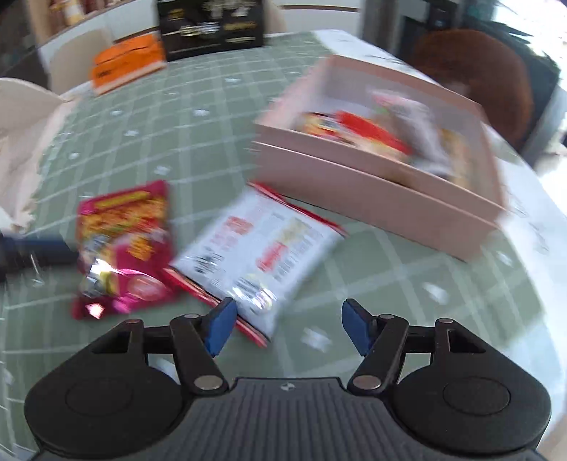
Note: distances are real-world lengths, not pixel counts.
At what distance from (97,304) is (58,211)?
0.161 m

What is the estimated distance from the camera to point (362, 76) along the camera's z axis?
0.292 m

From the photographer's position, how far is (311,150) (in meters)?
0.186

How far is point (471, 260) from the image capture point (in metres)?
0.197

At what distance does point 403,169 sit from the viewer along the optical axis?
166mm

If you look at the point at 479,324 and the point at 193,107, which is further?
the point at 193,107

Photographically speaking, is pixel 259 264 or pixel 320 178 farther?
pixel 320 178

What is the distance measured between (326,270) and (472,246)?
12.5cm

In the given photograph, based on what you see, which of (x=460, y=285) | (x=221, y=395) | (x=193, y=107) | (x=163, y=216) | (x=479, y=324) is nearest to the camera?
(x=221, y=395)

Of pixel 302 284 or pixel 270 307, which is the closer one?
pixel 270 307

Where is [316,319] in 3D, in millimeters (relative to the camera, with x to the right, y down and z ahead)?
(22, 60, 175)

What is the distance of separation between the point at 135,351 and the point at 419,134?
271 millimetres

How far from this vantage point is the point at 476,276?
0.188 metres

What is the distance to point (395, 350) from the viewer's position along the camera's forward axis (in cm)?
6.7

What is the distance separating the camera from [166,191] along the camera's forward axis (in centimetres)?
24.1

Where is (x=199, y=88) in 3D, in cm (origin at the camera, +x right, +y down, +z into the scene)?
(-13.2, -22.5, 36.8)

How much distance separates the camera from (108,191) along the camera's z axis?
0.808ft

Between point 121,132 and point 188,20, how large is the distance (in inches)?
12.74

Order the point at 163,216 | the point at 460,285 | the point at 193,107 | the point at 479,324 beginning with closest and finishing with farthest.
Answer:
the point at 479,324 < the point at 460,285 < the point at 163,216 < the point at 193,107

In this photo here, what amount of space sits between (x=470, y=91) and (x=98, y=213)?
0.987m

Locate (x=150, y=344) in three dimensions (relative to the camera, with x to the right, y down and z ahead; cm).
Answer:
(-4.5, 3.8, 7.6)

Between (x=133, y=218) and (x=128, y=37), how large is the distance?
1.277 metres

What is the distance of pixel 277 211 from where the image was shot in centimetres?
20.6
